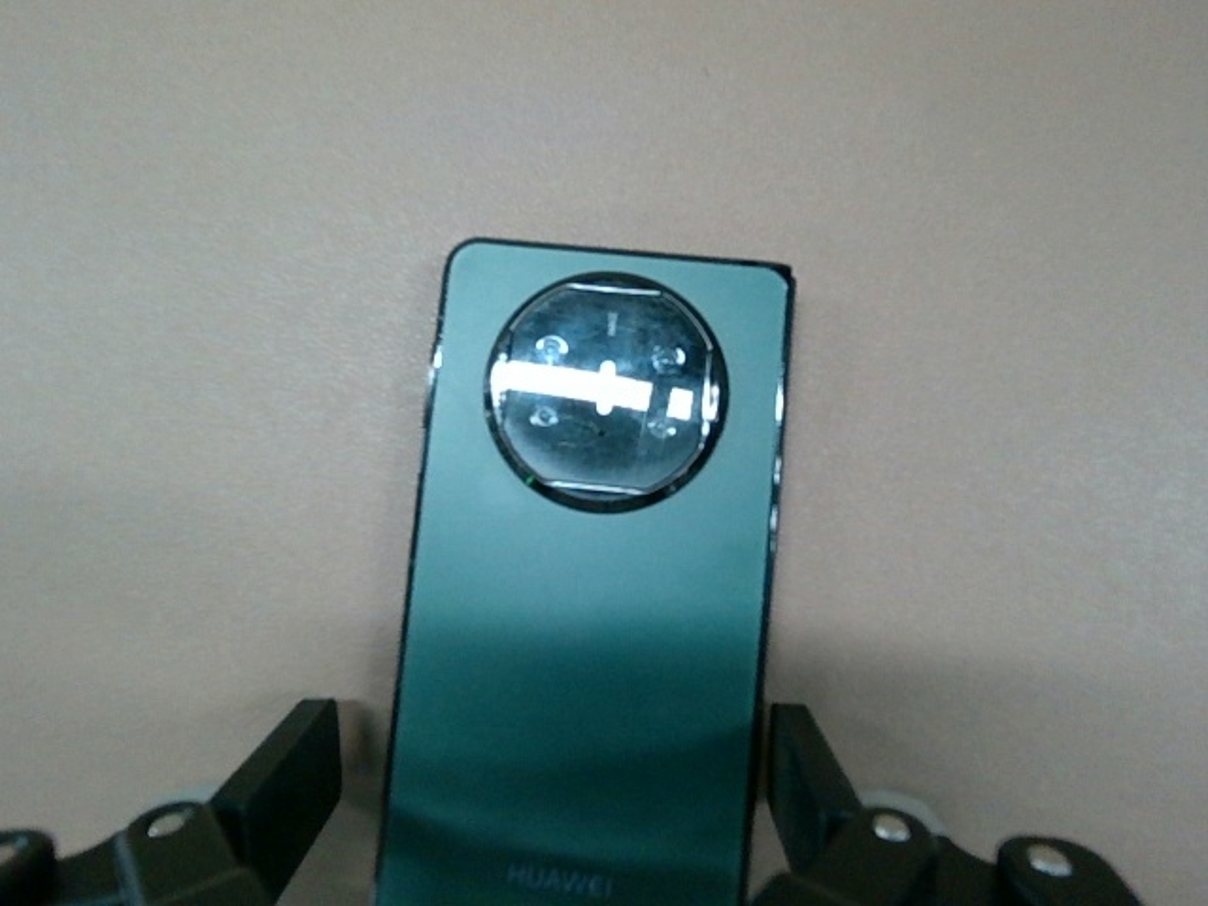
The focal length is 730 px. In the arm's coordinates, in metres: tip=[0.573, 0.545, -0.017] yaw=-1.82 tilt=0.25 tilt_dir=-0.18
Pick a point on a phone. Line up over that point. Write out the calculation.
Phone: at (586, 623)
Where the gripper would land: (560, 721)
Gap right in the image: about 0.007 m
Gap up in the image: about 0.025 m
Image right, in the arm's axes = (cos(yaw), sin(yaw)) = (cos(-1.82), sin(-1.82)) = (-0.247, -0.969)
Image up, in the arm's axes = (-sin(yaw), cos(yaw)) = (0.969, -0.247)
Move = gap right * image right + gap up * image up = 0.007 * (-0.247, -0.969) + 0.025 * (0.969, -0.247) = (0.022, -0.013) m
Goal = tip + move = (0.573, 0.545) + (0.022, -0.013) = (0.595, 0.532) m
Length of the move = sqrt(0.022^2 + (-0.013)^2) = 0.026 m
Lined up before moving (within 0.02 m)? 0.026 >= 0.02, so no
